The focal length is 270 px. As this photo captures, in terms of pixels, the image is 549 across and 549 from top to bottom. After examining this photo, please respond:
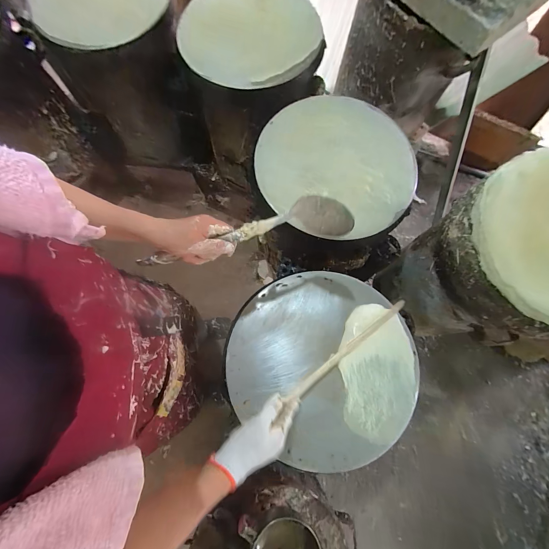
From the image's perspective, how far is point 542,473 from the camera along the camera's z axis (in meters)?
1.259

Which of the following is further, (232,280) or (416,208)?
(416,208)

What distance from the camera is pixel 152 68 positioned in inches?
34.49

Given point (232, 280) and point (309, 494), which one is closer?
point (309, 494)

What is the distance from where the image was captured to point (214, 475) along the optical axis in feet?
1.234

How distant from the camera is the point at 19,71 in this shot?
93.8 cm

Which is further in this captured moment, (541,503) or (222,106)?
(541,503)

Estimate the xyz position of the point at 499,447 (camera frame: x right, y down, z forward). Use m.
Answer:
(1.083, 0.840, 1.297)

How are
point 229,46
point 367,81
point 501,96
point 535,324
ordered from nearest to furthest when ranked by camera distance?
point 535,324, point 229,46, point 367,81, point 501,96

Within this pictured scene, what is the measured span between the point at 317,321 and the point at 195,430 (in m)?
0.871

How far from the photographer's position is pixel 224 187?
1.242 metres

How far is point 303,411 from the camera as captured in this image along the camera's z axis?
0.536 metres

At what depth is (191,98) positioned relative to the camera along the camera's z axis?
907mm

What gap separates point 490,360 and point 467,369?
0.125m

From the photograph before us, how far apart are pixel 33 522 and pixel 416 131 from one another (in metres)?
1.508

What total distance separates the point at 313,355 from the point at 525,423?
1.469m

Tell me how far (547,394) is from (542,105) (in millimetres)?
1367

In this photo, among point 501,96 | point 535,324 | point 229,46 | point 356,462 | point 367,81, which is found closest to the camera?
point 356,462

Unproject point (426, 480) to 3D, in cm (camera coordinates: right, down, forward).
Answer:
(69.9, 95.6, 122.4)

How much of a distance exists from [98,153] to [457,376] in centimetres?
201.7

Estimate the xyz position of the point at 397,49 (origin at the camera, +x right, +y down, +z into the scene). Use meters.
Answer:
(0.325, -0.593, 0.777)

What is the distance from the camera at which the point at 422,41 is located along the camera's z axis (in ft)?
2.421

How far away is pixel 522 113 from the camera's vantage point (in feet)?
4.572
